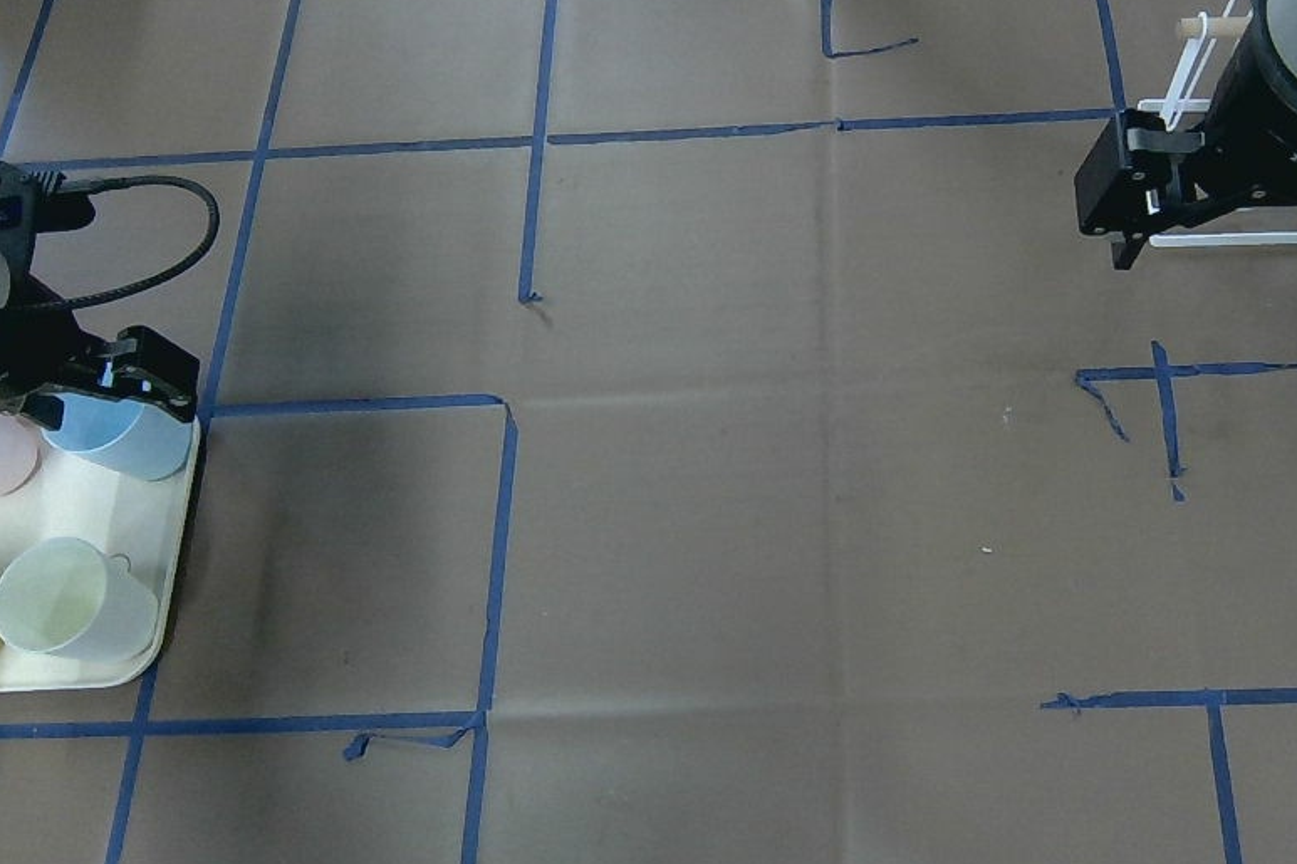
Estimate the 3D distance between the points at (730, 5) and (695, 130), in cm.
13.5
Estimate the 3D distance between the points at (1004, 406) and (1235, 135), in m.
0.45
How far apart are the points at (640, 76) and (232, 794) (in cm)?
63.8
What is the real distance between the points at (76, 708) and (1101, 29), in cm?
94.5
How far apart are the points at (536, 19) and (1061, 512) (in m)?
0.63
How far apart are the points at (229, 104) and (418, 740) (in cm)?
60.1
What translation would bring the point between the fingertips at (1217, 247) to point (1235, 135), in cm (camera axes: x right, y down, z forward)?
-3.8, -2.4, -12.7
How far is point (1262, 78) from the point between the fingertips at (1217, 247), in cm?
16.3
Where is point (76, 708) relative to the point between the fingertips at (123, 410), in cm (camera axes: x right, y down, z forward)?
-4.3, 20.7, 1.8
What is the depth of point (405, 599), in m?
0.83
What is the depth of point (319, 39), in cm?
105.1
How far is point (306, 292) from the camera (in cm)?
94.5
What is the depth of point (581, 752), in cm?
78.3
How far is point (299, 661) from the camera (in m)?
0.82
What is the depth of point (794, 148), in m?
0.98
